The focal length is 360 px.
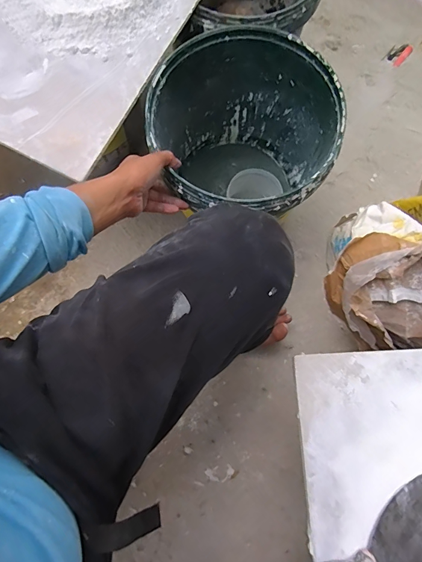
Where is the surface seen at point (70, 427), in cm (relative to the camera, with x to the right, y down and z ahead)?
(-12.8, 13.4, 32.8)

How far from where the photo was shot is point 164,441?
747 millimetres

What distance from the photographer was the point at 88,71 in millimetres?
549

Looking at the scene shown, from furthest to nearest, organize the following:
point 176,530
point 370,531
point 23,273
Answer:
point 176,530, point 370,531, point 23,273

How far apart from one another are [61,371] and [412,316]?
52.5 centimetres

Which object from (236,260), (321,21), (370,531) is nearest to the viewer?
(236,260)

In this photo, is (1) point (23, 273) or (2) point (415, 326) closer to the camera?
(1) point (23, 273)

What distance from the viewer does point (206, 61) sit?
2.052ft

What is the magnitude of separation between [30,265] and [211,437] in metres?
0.548

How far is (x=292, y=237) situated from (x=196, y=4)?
498 mm

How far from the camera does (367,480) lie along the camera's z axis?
432 millimetres

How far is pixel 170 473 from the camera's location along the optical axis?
73.9 centimetres

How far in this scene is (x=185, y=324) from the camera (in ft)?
0.997

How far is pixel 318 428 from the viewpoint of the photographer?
443 millimetres

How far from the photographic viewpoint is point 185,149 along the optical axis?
794 millimetres

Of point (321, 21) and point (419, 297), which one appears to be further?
point (321, 21)

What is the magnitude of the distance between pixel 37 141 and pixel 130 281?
0.336m

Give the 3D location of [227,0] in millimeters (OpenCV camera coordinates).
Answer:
(39, -673, 855)

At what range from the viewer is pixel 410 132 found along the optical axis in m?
0.953

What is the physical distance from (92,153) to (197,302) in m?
0.340

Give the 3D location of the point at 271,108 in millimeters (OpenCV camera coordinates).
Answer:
(123, -353, 734)

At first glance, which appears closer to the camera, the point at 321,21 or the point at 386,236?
the point at 386,236

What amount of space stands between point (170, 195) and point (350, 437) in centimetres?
42.1
